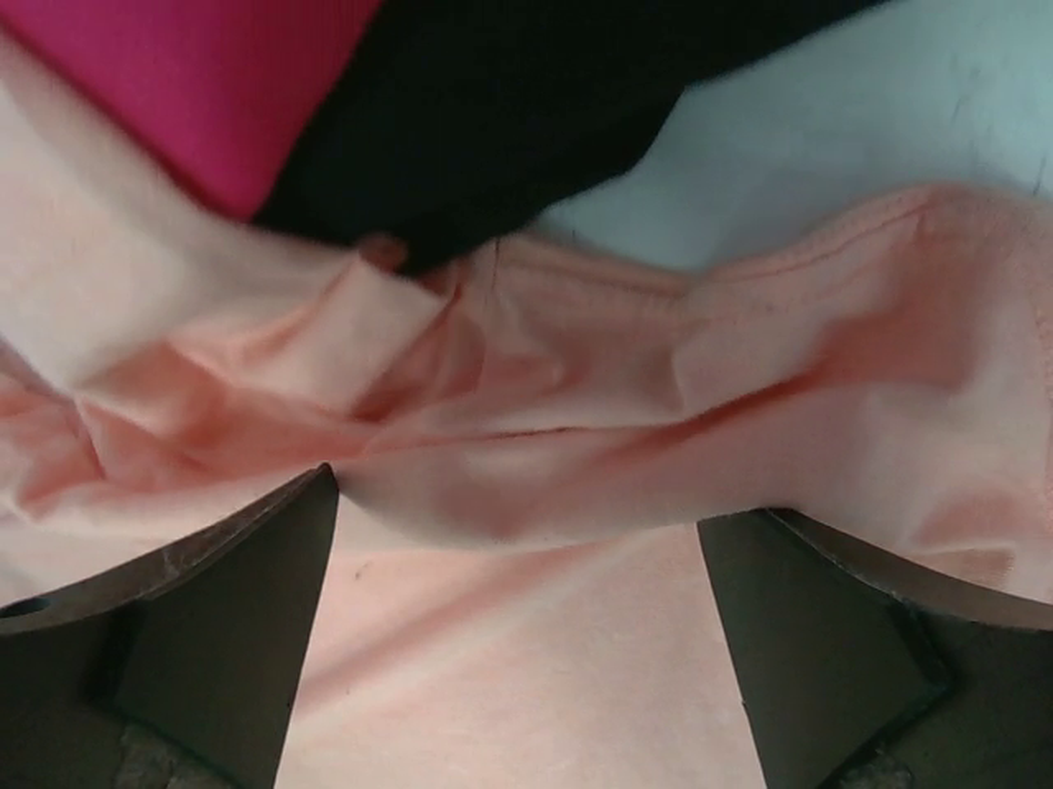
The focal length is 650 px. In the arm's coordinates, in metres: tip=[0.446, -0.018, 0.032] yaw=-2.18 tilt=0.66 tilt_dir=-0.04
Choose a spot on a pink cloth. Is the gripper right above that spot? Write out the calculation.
Pink cloth: pixel (218, 83)
Spot straight below the gripper: (515, 485)
Offset right in the image ≈ -0.019 m
Offset up in the image ≈ 0.079 m
Image right, in the arm's axes = (cos(yaw), sin(yaw)) = (cos(-2.18), sin(-2.18)) = (-0.572, -0.820)
Image up, in the arm's axes = (-sin(yaw), cos(yaw)) = (0.820, -0.572)
Move = offset right * image right + offset up * image up = -0.019 * (-0.572, -0.820) + 0.079 * (0.820, -0.572) = (0.076, -0.030) m
New position = tip + move = (0.446, -0.018) + (0.076, -0.030) = (0.522, -0.048) m
Length of the move = sqrt(0.076^2 + (-0.030)^2) = 0.082 m
Lined up (within 0.02 m)? 0.082 >= 0.02, so no
